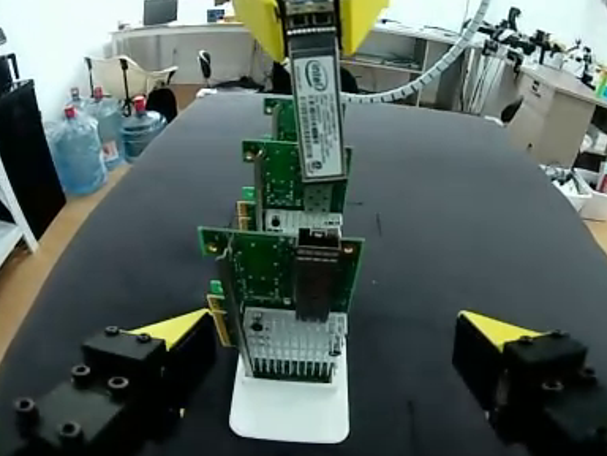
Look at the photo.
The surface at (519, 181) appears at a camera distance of 45.8 centimetres.
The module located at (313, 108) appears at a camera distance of 11.0 centimetres.
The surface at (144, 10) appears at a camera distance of 201.5 centimetres.
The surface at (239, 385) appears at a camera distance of 21.8 centimetres.
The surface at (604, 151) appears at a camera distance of 155.4 centimetres.
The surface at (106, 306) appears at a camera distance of 26.1 centimetres.
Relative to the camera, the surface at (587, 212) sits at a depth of 155.5 centimetres.
